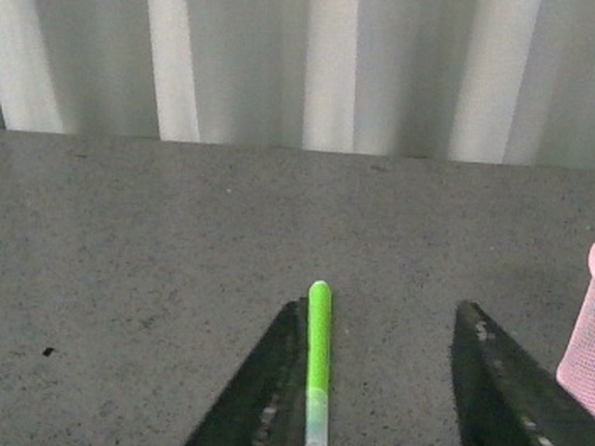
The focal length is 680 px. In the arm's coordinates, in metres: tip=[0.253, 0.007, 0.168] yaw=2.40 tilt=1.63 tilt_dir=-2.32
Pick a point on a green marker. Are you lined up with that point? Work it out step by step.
Green marker: pixel (318, 310)
Spot straight below the gripper: below the picture
Offset right in the picture ≈ 0.004 m
Offset up in the picture ≈ 0.290 m
Picture right, in the arm's axes = (cos(yaw), sin(yaw)) = (cos(2.40), sin(2.40)) = (-0.737, 0.675)
Picture up, in the arm's axes = (-sin(yaw), cos(yaw)) = (-0.675, -0.737)
Move = offset right × picture right + offset up × picture up = 0.004 × (-0.737, 0.675) + 0.290 × (-0.675, -0.737) = (-0.199, -0.211) m
Target = tip + move = (0.253, 0.007) + (-0.199, -0.211) = (0.054, -0.204) m
Length of the move = √((-0.199)² + (-0.211)²) = 0.290 m
Lined up (within 0.02 m)? 0.290 ≥ 0.02, so no
